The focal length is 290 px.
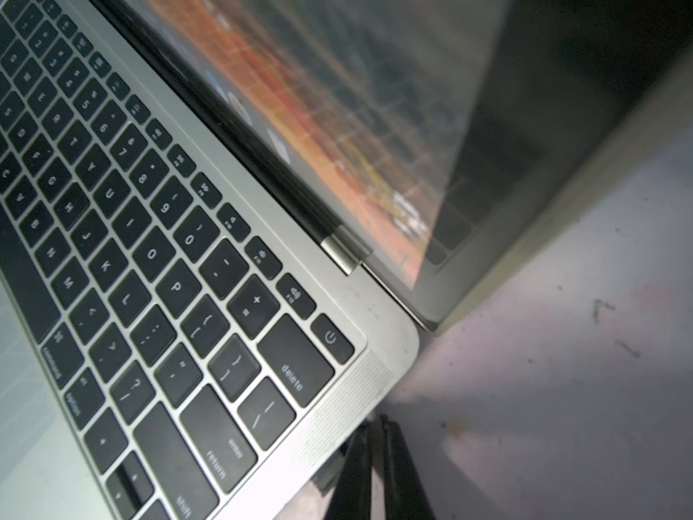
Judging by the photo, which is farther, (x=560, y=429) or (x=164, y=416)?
(x=164, y=416)

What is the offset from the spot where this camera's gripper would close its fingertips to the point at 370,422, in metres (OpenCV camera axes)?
(0.000, -0.002, 0.005)

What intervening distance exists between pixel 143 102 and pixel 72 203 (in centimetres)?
5.7

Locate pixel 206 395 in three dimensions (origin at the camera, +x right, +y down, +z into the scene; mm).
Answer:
(-52, 47, 112)

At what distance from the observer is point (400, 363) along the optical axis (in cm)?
9.5

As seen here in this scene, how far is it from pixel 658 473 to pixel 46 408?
0.729 feet

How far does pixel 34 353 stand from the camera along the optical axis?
0.141m

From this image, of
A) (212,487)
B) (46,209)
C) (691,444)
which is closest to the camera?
(691,444)

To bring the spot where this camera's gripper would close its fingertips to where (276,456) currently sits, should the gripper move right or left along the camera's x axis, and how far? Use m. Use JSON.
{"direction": "left", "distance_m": 0.032}

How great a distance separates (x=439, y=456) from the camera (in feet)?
0.293

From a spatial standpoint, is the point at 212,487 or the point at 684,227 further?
the point at 212,487

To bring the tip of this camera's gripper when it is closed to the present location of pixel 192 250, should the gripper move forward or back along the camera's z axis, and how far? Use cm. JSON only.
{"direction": "forward", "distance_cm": 3.3}

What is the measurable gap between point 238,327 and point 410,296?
0.066 metres

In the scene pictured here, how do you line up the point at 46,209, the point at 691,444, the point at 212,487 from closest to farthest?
the point at 691,444
the point at 212,487
the point at 46,209

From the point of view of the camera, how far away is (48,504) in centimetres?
12.6

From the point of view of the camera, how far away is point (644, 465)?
2.85 inches

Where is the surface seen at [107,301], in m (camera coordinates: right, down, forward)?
(-0.103, 0.017, 0.134)

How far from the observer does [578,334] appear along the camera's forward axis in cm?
8.2

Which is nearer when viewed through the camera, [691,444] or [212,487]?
[691,444]

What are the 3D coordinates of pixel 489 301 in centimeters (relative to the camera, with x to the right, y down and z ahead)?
(4.7, 1.3, 9.1)

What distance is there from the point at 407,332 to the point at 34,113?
0.224 metres

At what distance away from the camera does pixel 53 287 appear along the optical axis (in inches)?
5.73

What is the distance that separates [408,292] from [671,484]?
8.5cm

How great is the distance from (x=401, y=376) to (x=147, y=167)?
140 millimetres

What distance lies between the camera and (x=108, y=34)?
0.167 metres

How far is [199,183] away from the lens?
13.2 cm

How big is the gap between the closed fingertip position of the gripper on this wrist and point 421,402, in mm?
19
